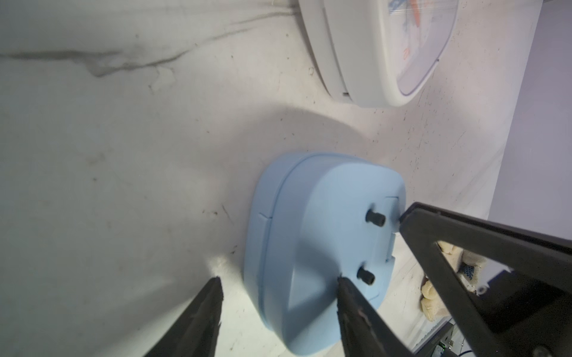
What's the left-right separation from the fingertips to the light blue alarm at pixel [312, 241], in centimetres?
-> Right 1.3 cm
